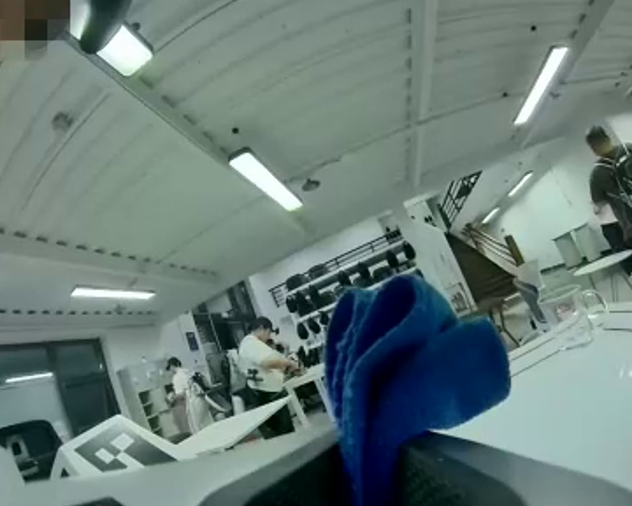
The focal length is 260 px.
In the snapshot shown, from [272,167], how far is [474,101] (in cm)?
241.3

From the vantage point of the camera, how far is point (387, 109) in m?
2.52

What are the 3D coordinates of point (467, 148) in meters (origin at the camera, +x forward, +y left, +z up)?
(3.510, -2.198, 1.659)

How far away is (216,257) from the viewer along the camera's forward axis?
4.15 metres

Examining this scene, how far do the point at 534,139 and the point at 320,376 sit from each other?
4873mm

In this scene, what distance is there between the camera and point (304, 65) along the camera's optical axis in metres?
1.85

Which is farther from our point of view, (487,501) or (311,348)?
(311,348)

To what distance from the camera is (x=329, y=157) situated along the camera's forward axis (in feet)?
9.80

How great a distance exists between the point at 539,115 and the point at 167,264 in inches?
219.44

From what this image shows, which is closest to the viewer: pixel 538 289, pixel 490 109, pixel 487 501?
pixel 487 501

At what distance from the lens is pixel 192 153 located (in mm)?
2228

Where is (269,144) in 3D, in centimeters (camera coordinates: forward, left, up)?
(251.9, 45.5, 102.2)

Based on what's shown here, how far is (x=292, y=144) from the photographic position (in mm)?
2619

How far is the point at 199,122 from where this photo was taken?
6.539 ft

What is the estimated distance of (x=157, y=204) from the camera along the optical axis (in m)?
2.59

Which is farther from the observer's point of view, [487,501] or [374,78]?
[374,78]

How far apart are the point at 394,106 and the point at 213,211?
7.399 feet

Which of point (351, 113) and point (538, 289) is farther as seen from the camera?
point (351, 113)

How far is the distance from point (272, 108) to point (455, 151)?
9.109ft

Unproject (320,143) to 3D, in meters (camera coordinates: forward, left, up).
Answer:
(2.730, -0.022, 1.139)

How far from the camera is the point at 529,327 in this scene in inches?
86.16

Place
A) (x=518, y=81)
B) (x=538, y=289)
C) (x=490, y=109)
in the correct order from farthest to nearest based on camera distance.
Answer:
(x=490, y=109), (x=518, y=81), (x=538, y=289)

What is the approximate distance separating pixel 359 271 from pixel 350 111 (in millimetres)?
1957
